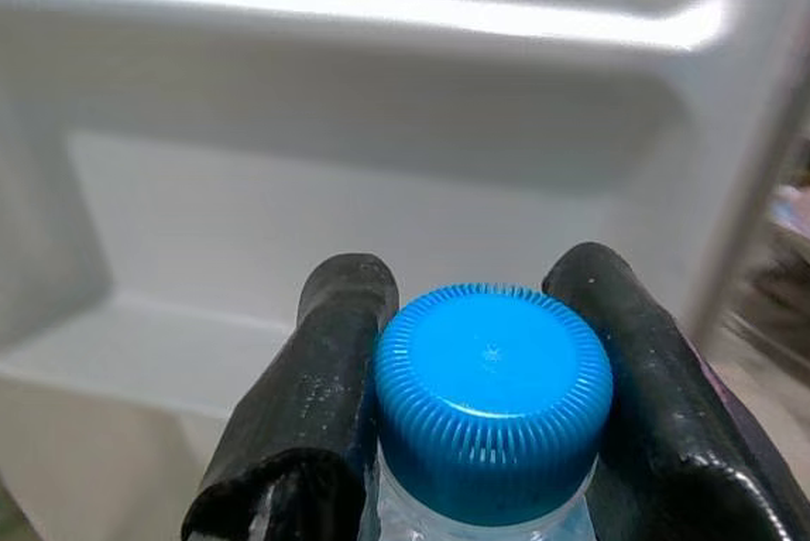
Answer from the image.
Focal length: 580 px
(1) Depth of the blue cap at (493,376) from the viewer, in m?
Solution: About 0.066 m.
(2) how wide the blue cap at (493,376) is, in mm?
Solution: About 26 mm.
